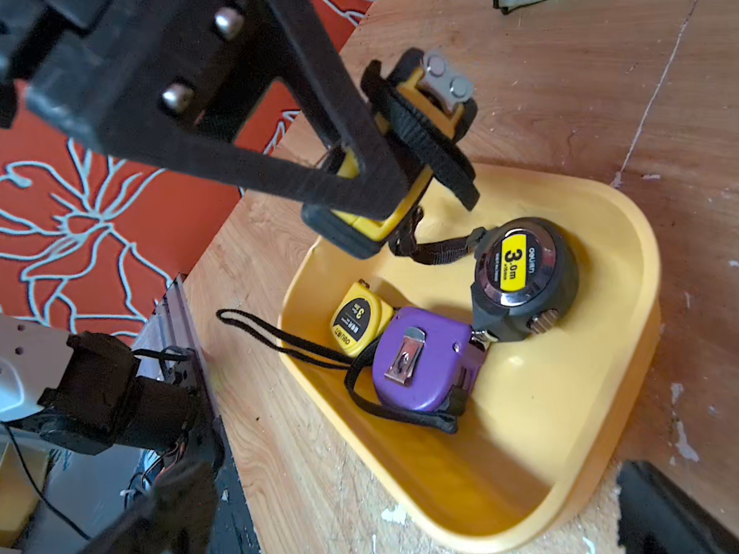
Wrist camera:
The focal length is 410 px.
Q1. Which sits further from the lens, the point at x=133, y=190 or the point at x=647, y=249?
A1. The point at x=133, y=190.

Q2. How far is the point at x=611, y=369 to the point at x=583, y=486?
A2. About 5 cm.

Q3. More than 50 cm between the camera and the point at x=153, y=274?
A3. Yes.

Q4. What depth would a depth sensor at the camera report for the point at x=611, y=369?
A4. About 15 cm.

Q5. If I'm looking through this camera, how far away is the point at x=583, y=486?
A5. About 16 cm.

Q6. How far from the camera would you say the point at x=422, y=138 is?
A6. About 14 cm.

Q7. Say the depth of the point at x=677, y=318.
A7. About 19 cm.

